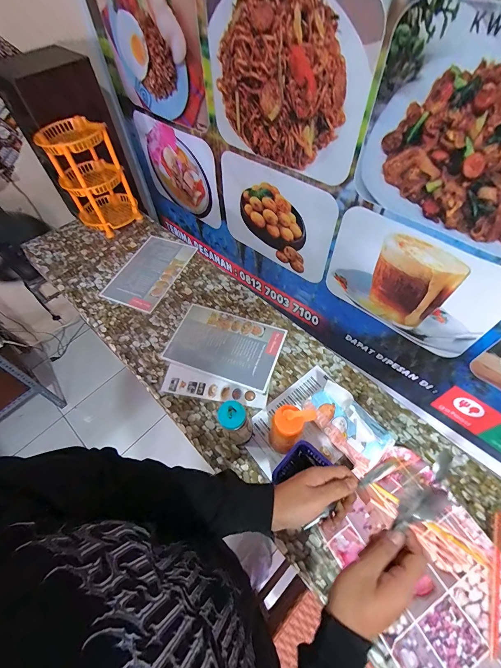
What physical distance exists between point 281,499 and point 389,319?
0.986 meters

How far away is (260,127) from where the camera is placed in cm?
102.4

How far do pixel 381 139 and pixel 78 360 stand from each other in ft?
6.066

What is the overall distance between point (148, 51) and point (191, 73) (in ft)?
0.787

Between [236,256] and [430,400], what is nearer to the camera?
[430,400]

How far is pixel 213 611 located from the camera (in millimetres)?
296

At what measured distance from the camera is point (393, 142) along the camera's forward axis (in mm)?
771

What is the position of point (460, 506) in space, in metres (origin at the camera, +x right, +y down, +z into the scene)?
(0.447, 0.368, 0.635)

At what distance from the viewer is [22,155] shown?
4.141 feet

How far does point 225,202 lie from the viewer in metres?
1.426

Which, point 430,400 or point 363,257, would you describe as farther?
point 430,400

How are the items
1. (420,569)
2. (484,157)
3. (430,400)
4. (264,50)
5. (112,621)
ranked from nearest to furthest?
(112,621) → (420,569) → (484,157) → (264,50) → (430,400)

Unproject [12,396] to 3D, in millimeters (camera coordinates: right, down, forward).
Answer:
(-1206, 316, 1513)

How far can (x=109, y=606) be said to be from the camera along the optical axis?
20.1 centimetres

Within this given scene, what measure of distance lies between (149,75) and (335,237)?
1013 millimetres

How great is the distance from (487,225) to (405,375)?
745mm

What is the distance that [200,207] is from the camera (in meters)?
1.560

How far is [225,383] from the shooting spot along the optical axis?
836 mm

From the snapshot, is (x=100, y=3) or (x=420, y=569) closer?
(x=420, y=569)

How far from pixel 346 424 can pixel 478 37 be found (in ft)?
2.646

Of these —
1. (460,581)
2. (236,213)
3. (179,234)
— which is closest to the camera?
(460,581)

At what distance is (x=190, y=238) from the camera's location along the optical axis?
72.25 inches

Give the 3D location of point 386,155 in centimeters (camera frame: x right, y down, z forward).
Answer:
(36.4, -47.9, 80.2)
